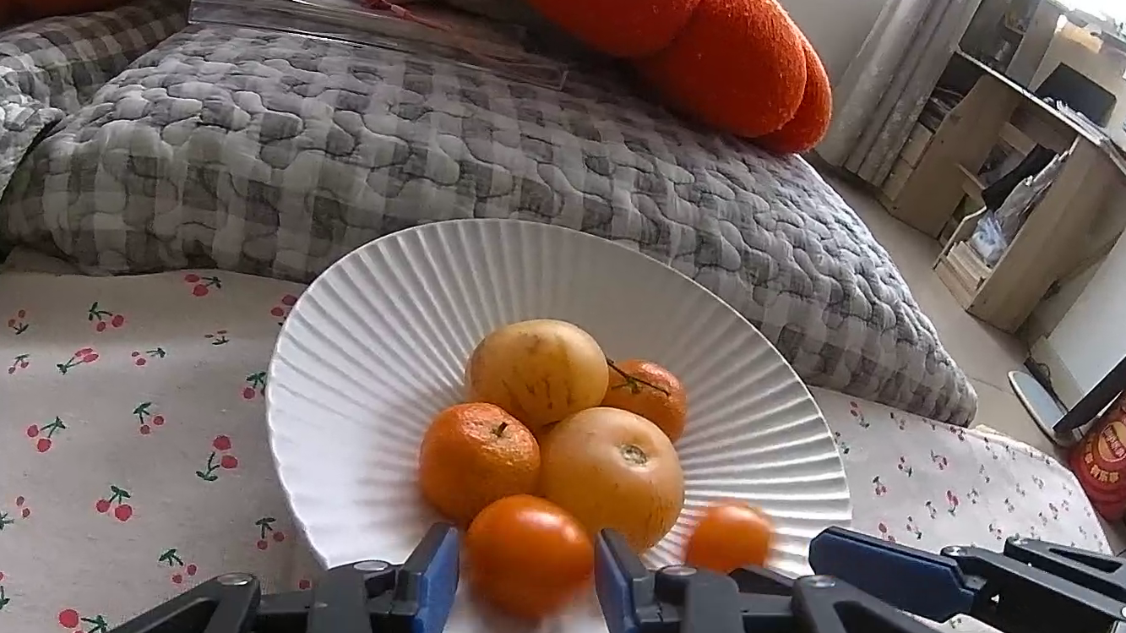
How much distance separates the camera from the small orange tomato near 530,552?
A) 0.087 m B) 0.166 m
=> B) 0.166 m
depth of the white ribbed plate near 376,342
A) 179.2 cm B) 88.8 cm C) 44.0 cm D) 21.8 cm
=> D) 21.8 cm
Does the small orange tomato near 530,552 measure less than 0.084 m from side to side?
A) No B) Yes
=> B) Yes
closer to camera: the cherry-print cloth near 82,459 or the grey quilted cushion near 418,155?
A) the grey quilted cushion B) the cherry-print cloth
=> B) the cherry-print cloth
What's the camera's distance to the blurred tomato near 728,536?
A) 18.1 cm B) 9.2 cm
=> A) 18.1 cm
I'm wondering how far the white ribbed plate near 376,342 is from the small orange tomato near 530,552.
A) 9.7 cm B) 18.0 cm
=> A) 9.7 cm
